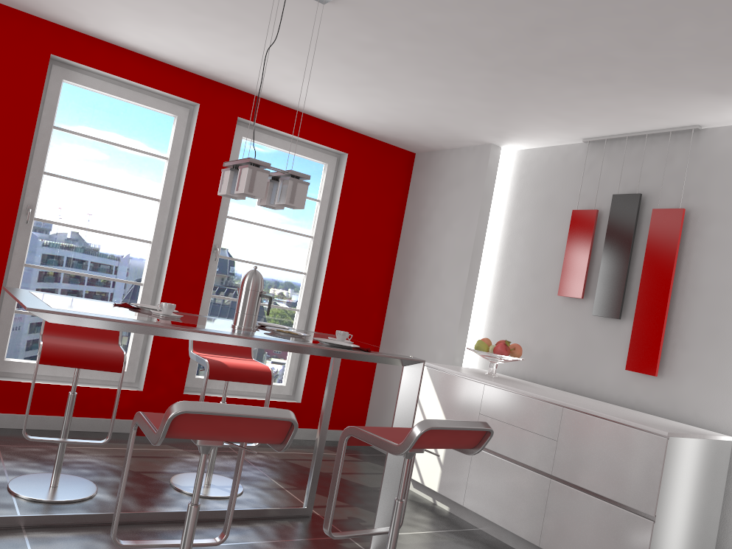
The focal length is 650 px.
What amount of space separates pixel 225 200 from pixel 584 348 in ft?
9.21

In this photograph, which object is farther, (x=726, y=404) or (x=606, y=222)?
(x=606, y=222)

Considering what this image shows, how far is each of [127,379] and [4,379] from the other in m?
0.79

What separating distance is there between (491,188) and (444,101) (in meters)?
1.04

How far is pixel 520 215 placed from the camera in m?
4.97

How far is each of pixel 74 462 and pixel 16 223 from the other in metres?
1.61

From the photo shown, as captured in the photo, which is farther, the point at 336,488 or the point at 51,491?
the point at 51,491

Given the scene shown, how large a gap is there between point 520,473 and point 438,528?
1.91 feet

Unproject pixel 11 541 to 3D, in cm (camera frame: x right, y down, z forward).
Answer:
(-144, 108, 265)

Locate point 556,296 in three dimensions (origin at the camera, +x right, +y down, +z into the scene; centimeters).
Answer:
(133, 15, 457)

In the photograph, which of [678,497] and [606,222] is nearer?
[678,497]

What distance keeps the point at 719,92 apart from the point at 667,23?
806 mm

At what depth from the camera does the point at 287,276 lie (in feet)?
17.6

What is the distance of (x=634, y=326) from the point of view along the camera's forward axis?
3.97 meters

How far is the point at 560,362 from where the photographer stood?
4.44 metres

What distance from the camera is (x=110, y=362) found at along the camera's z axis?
3.22 m

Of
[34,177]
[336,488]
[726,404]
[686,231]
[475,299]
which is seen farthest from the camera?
[475,299]

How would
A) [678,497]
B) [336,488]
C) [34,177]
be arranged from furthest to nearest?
[34,177] > [678,497] > [336,488]

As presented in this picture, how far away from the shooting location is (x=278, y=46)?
3.84 m

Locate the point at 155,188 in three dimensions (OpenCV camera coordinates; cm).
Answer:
(-152, -62, 472)

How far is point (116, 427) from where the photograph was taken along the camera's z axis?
4.55m

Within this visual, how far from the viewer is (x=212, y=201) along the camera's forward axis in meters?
4.84

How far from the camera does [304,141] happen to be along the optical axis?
5.31m
